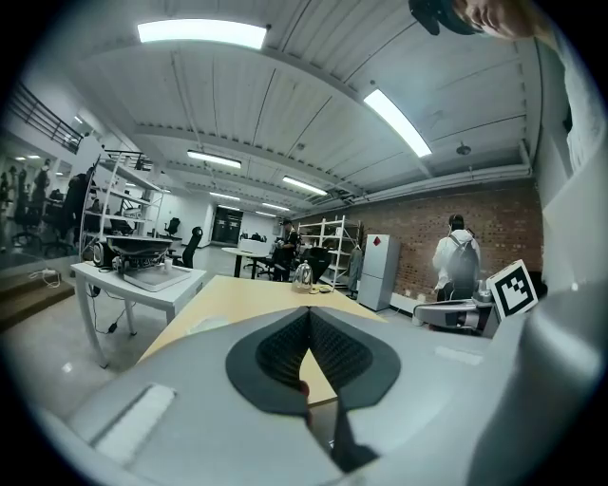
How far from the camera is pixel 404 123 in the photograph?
1091mm

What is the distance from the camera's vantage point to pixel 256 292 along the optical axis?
861 mm

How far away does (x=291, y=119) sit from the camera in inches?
69.64

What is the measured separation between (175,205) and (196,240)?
4.293m

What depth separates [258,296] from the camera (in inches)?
31.83

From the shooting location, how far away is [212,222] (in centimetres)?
475.8

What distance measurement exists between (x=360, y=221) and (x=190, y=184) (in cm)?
609.8

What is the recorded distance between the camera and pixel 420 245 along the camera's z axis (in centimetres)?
241.3

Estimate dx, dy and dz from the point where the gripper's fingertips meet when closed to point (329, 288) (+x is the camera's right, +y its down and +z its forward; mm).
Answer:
(194, 382, 1094)

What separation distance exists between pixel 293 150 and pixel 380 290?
3.215 meters

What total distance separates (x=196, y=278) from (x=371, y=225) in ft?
12.201

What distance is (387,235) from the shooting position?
252.7 centimetres

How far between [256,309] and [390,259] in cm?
273.1

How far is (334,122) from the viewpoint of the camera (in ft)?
5.690

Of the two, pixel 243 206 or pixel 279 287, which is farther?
pixel 243 206

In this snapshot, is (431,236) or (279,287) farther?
(431,236)

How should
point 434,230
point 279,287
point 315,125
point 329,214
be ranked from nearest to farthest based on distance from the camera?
1. point 279,287
2. point 315,125
3. point 434,230
4. point 329,214

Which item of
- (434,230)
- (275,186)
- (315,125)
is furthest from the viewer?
(275,186)

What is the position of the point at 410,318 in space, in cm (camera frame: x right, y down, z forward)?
(200.3, 153.6, 216.5)

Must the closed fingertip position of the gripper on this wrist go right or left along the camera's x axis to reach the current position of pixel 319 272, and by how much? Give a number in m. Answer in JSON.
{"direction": "right", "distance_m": 0.173}

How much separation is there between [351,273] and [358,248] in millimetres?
620

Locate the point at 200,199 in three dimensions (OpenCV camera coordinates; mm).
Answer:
(-4080, -1504, 4728)

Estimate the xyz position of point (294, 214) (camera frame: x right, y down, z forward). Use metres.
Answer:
(-0.479, -0.937, 5.618)

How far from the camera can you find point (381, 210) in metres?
3.354

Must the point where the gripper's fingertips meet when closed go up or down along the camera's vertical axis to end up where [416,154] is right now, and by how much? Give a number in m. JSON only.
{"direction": "up", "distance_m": 1.190}

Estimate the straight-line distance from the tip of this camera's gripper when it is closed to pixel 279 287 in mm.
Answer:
1023

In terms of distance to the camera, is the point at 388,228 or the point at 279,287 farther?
the point at 388,228
